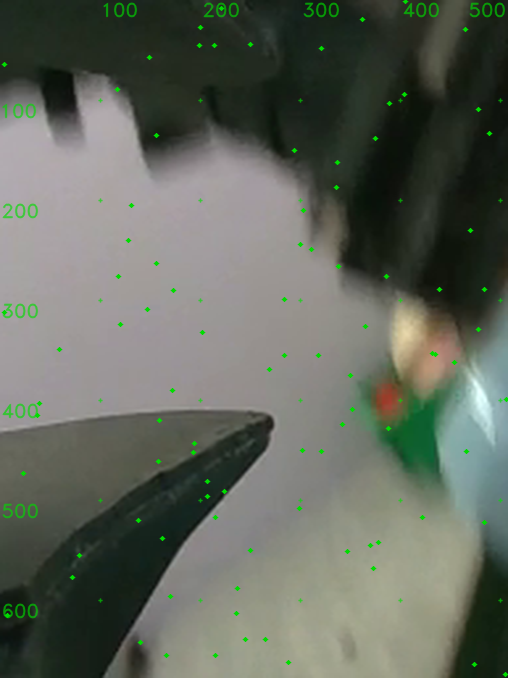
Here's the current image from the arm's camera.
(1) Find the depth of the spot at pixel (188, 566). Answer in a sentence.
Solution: The range from the camera to the spot at pixel (188, 566) is 94.1cm.
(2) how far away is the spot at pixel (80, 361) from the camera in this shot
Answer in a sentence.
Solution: The camera is separated from the spot at pixel (80, 361) by 94.6cm.
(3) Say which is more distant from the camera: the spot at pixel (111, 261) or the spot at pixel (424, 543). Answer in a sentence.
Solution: Looking at the spot at pixel (111, 261) and the spot at pixel (424, 543), the one further back is the spot at pixel (111, 261).
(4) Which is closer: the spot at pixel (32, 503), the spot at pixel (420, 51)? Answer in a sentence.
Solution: Between the spot at pixel (32, 503) and the spot at pixel (420, 51), the one closer to the camera is the spot at pixel (32, 503).
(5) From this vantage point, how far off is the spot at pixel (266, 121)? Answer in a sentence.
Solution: The camera sees the spot at pixel (266, 121) at a depth of 27.3cm.
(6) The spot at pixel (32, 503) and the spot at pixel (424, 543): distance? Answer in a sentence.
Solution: Going straight from the spot at pixel (32, 503) to the spot at pixel (424, 543) covers 53.6cm.
